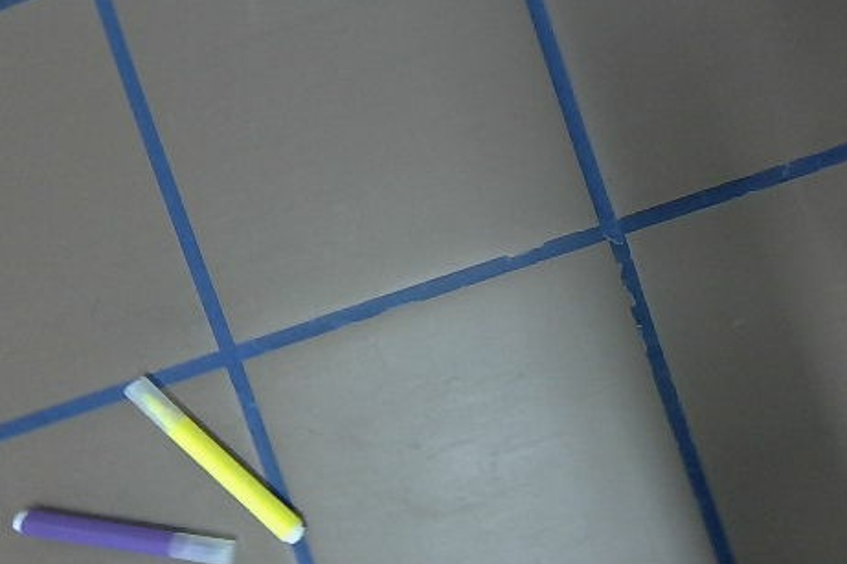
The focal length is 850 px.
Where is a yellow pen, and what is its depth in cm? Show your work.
Location: (274, 513)
Endpoints: (131, 384), (300, 537)
Size in the image = √((300 - 131)² + (537 - 384)²) = 228 px
Actual size ≈ 13.6 cm
Depth = focal length · actual size / size in the image = 850 · 13.6 / 228 = 50.7 cm
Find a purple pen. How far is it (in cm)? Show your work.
Location: (33, 522)
Endpoints: (13, 519), (231, 553)
Size in the image = √((231 - 13)² + (553 - 519)²) = 221 px
Actual size ≈ 13.6 cm
Depth = focal length · actual size / size in the image = 850 · 13.6 / 221 = 52.3 cm
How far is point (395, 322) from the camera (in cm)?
50.0
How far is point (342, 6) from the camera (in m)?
0.488
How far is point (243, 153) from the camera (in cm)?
49.7
